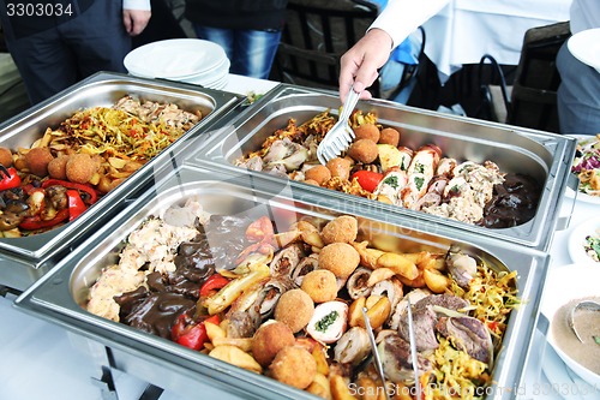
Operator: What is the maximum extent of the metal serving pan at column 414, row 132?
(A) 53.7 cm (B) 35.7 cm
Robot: (A)
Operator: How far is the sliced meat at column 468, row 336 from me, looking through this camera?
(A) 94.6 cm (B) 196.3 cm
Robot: (A)
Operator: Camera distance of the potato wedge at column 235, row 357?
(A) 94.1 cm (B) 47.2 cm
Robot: (A)
